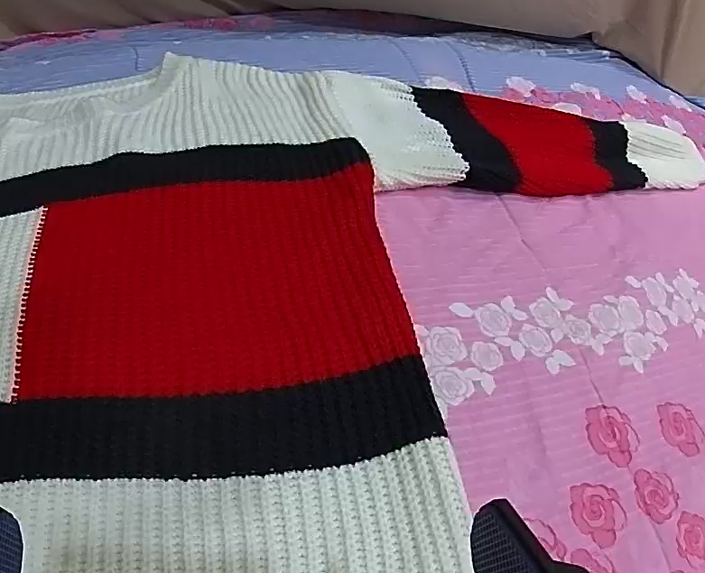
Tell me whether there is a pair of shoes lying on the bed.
No

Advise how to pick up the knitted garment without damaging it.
Grip gently, avoid snagging the knit

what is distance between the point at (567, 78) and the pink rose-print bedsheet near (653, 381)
463 millimetres

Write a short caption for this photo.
Color-block sweater laid on a floral bedspread

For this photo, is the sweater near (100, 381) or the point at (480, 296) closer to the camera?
the sweater near (100, 381)

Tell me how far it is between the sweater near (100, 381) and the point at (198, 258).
98 millimetres

